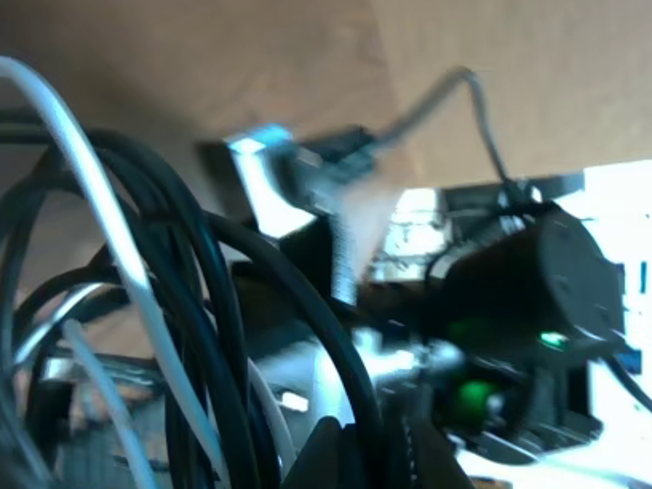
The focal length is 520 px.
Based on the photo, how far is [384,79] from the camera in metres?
0.80

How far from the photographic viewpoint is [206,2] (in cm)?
44.3

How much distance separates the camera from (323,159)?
0.656 feet

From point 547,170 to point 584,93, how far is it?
0.13 metres

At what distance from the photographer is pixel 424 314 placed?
243mm

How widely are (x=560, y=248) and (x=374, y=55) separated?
64.4 cm

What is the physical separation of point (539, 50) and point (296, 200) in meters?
0.66

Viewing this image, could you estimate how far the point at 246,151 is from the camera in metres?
0.19

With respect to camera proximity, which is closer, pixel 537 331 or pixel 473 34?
pixel 537 331

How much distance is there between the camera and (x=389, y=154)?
2.609ft

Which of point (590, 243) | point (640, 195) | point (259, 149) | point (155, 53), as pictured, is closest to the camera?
point (259, 149)

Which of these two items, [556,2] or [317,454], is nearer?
[317,454]

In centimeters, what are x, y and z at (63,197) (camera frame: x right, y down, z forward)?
(-15.3, -2.7, 31.8)

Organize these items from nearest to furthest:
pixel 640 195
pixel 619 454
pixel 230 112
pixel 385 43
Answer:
pixel 619 454, pixel 230 112, pixel 385 43, pixel 640 195

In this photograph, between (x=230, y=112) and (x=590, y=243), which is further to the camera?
(x=230, y=112)

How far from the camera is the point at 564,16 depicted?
0.68 m

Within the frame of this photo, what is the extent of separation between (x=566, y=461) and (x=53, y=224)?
1.043 ft

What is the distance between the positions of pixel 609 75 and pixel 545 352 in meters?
0.66

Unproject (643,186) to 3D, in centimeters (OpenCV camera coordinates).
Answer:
(198.2, -36.7, 307.3)

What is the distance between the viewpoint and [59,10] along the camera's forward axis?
0.33m

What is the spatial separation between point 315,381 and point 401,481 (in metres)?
0.08

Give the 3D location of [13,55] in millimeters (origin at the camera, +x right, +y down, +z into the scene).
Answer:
(-168, -102, 298)

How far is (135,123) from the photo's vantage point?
1.214ft
